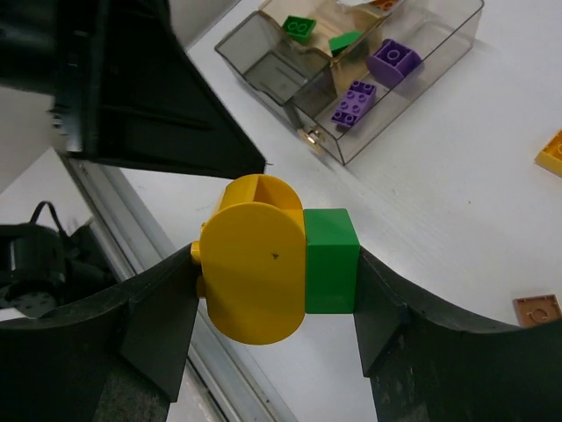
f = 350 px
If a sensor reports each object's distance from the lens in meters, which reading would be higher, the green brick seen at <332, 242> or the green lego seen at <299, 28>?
the green lego
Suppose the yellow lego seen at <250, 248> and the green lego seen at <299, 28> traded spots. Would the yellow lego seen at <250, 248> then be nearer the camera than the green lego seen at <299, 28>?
no
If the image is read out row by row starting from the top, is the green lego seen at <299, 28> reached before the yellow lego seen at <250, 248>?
yes
